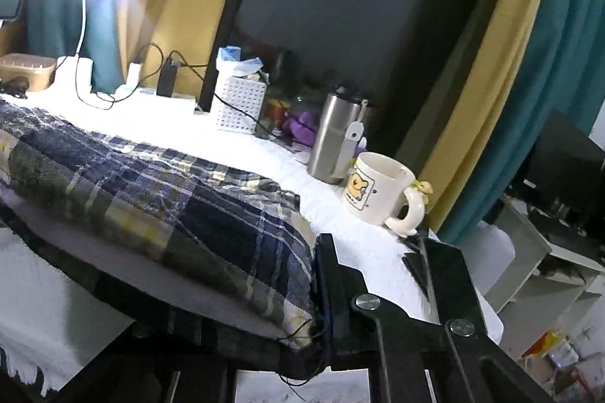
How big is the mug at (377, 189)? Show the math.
Actual size: about 12.4 cm
Endpoints: (348, 177), (425, 209)
Size in pixels = sqrt((425 - 348)^2 + (209 - 177)^2) = 83 px
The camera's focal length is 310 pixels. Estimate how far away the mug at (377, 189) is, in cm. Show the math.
Depth = focal length * actual size / size in pixels = 310 * 12.4 / 83 = 46.3 cm
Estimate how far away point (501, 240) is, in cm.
79.9
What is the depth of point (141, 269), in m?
0.06
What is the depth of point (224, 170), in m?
0.39
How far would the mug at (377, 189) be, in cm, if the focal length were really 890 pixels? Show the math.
Depth = focal length * actual size / size in pixels = 890 * 12.4 / 83 = 133.0 cm
